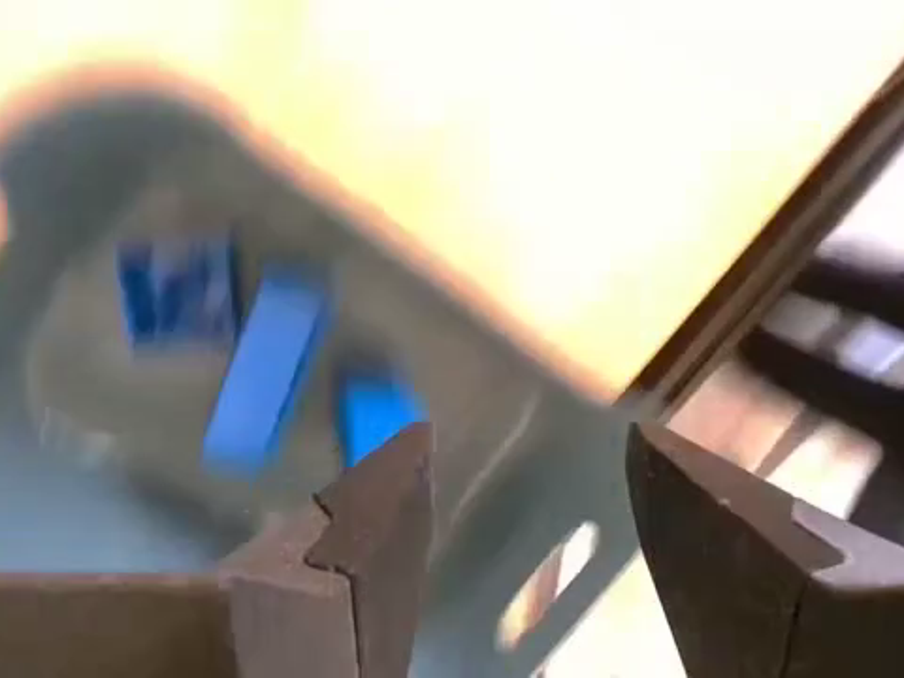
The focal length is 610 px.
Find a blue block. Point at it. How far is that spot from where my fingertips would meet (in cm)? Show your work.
Where the fingertips would meet: pixel (521, 452), depth ≈ 11.0 cm
Blue block: pixel (281, 332), depth ≈ 19.9 cm
Ahead = object depth - fingertip depth = 19.9 - 11.0 = 8.9 cm
Right of the fingertips ≈ -7.0 cm
Down from the fingertips ≈ -2.3 cm
Distance = √(ahead² + right² + down²) = √(8.9² + (-7.0)² + (-2.3)²) = 11.6 cm
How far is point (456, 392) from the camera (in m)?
0.257
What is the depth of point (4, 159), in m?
0.183
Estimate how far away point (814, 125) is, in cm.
25.7
